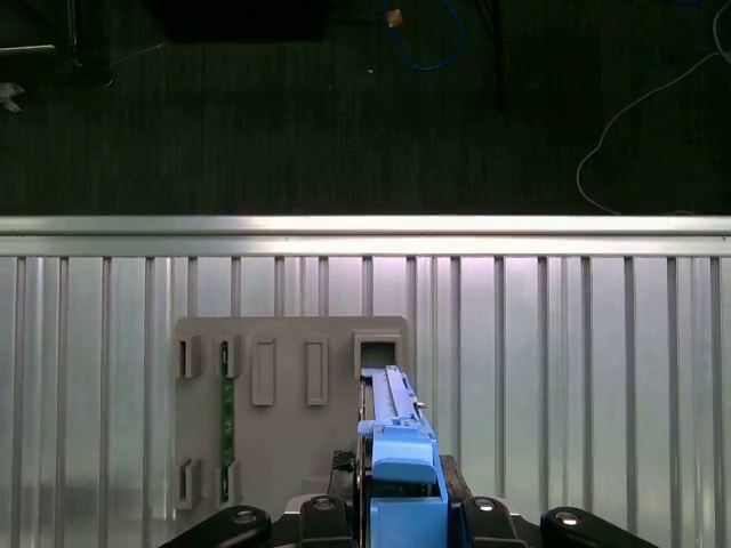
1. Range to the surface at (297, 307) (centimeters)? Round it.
Roughly 40 centimeters.
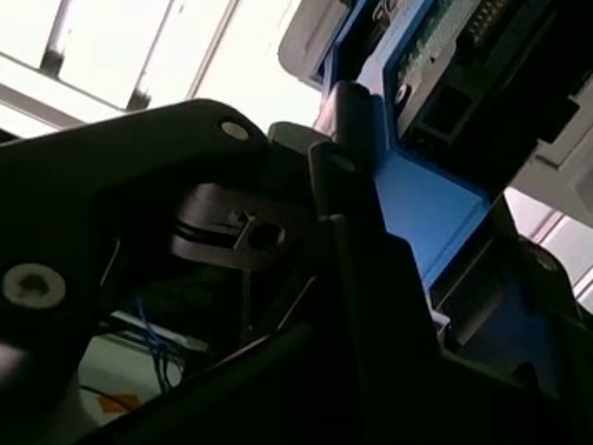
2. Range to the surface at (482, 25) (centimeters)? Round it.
Roughly 11 centimeters.
